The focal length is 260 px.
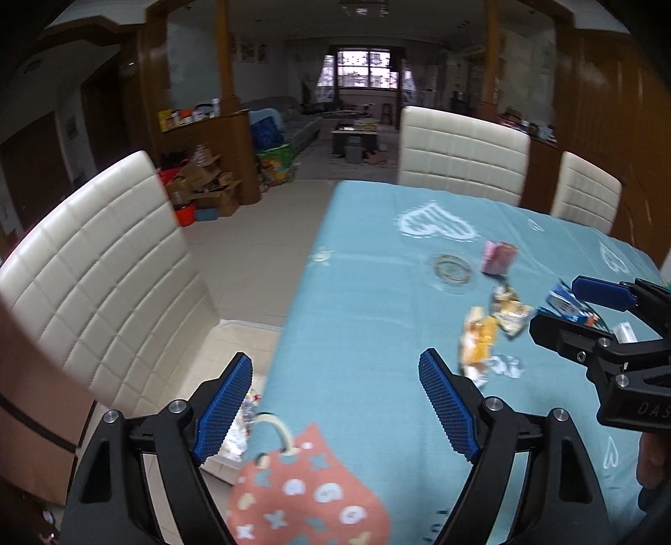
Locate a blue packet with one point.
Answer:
(564, 304)

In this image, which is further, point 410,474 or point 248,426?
point 248,426

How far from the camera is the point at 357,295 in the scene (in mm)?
331

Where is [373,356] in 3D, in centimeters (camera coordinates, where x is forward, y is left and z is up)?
(26.7, -4.0, -7.6)

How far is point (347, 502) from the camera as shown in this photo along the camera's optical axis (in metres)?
0.158

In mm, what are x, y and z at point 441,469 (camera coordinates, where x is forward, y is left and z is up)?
(173, -95, -166)

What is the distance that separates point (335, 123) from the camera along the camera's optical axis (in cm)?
398.1

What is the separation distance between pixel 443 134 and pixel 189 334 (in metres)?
0.836

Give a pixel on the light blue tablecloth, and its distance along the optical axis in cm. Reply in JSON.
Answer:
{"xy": [369, 260], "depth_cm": 38.1}

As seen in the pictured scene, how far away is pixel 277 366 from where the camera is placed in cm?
26.3

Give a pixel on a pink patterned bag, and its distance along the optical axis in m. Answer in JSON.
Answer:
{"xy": [310, 491], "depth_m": 0.166}

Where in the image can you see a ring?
(453,268)

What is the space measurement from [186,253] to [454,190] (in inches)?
28.49

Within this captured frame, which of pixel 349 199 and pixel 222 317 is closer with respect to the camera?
pixel 349 199

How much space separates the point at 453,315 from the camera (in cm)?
30.3

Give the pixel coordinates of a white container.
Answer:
(239, 419)

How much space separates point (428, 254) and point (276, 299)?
3.593ft

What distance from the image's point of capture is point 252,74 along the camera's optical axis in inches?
115.85

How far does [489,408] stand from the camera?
0.067 metres

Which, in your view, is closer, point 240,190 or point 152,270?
point 152,270

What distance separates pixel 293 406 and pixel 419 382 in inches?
5.03

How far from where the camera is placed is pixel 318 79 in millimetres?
4341
